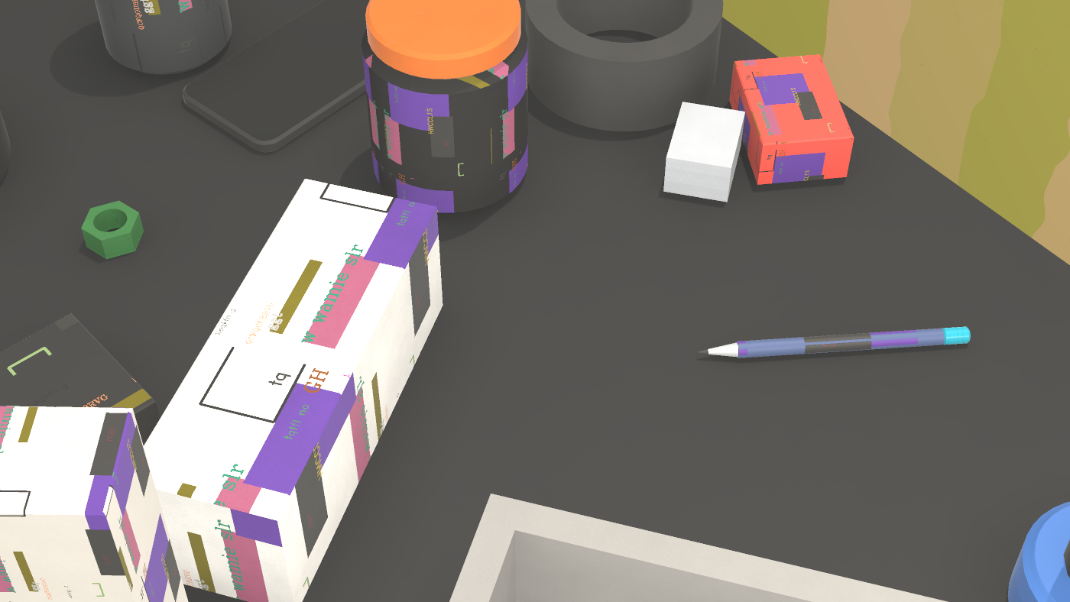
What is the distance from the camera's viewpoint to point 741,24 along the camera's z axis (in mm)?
1265

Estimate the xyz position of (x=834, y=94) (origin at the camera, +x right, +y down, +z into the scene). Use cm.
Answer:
(16.1, -11.1, 84.7)

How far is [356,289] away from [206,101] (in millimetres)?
235

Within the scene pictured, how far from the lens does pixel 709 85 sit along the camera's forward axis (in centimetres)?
88.4

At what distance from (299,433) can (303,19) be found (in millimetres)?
366

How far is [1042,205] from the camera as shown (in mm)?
1082

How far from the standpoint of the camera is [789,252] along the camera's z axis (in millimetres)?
805

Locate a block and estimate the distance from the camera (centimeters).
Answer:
[704,151], 82.2 centimeters

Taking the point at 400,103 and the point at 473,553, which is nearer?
the point at 473,553

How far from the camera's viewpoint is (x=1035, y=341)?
763mm

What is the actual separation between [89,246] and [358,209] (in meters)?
0.166

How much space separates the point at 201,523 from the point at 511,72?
10.83 inches

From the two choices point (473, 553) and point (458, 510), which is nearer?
point (473, 553)

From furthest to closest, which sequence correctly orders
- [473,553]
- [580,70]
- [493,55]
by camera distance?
[580,70] > [493,55] > [473,553]

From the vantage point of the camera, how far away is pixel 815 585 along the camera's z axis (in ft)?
1.900

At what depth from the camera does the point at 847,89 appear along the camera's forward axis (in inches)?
47.03

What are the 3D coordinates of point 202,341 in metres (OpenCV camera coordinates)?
(-0.161, 0.020, 0.762)

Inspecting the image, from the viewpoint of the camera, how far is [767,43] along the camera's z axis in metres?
1.249
